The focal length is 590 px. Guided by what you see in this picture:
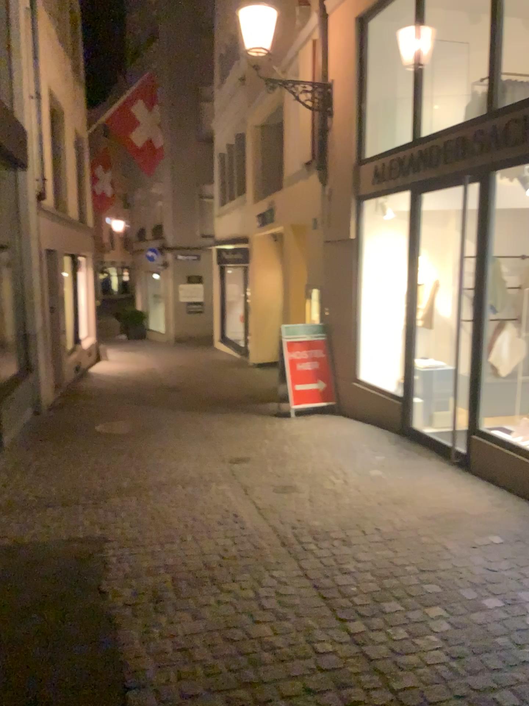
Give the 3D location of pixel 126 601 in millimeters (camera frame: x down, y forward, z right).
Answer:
(1278, 2959, -683)

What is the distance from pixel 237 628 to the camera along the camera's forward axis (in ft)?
8.95

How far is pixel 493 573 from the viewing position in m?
3.22

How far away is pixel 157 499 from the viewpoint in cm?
443

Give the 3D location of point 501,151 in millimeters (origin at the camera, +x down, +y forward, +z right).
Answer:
(-1513, 4633, 1863)

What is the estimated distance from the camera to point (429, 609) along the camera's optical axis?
9.44 ft

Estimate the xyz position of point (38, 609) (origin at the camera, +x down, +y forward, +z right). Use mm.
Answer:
(1291, 2896, -1099)

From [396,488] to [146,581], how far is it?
2.21m

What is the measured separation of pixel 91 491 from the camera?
15.0ft

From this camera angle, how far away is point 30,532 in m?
3.84

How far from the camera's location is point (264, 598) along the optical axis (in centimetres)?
300

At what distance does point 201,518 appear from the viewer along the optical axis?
13.3 ft

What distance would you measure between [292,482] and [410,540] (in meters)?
1.32

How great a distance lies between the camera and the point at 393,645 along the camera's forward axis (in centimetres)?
260

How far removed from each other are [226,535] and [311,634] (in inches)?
47.0
